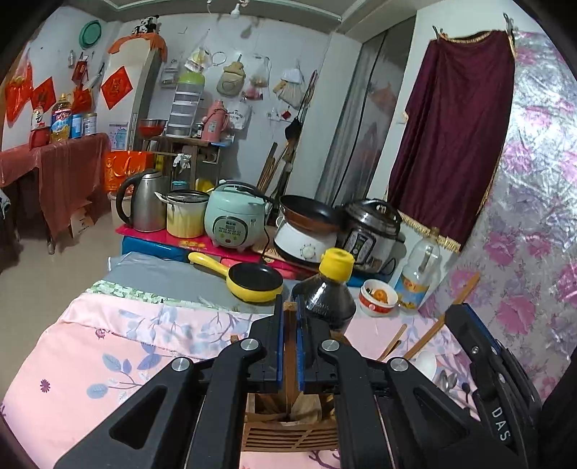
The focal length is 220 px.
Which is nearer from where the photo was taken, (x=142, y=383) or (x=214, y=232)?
(x=142, y=383)

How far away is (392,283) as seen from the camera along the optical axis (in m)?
0.889

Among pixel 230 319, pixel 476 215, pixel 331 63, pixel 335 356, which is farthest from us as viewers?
pixel 331 63

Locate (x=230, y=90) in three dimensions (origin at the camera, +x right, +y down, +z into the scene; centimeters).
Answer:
(-55.7, -146.8, 168.0)

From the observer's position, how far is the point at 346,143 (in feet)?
6.387

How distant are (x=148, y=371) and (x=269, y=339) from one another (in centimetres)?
33.2

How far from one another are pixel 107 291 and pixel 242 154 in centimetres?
196.2

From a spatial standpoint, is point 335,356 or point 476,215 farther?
point 476,215

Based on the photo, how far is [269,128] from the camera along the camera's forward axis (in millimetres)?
1968

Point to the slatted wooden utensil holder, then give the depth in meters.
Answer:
[288, 433], 0.180 meters

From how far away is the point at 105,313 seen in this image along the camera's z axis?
0.321 meters

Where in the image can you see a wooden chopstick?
(289, 346)

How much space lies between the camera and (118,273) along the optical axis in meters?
0.476

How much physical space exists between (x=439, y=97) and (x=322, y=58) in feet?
5.237

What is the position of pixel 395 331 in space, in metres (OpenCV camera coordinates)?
(0.283, 0.229, 0.517)

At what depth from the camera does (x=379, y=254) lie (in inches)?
31.87

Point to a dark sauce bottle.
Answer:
(326, 299)

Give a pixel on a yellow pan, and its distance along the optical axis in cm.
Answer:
(256, 281), 56.8 cm

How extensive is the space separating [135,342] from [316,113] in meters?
2.101

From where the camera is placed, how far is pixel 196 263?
23.89 inches

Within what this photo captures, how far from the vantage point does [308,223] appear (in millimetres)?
707
